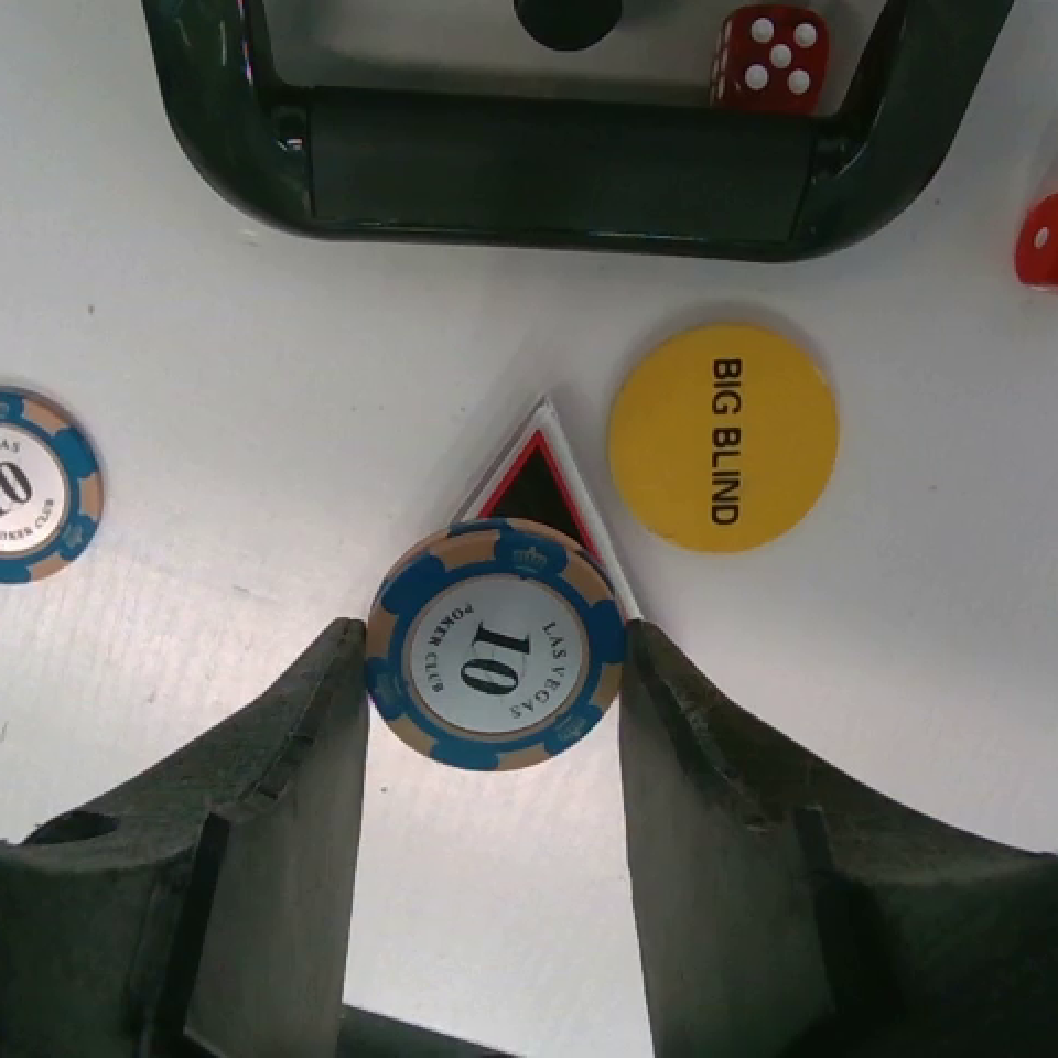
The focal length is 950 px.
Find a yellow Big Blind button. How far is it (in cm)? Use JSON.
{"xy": [724, 413], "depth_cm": 19.5}
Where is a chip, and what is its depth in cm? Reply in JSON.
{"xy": [497, 618], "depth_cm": 14.0}
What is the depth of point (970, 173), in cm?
18.9
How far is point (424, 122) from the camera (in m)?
0.16
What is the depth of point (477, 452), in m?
0.20
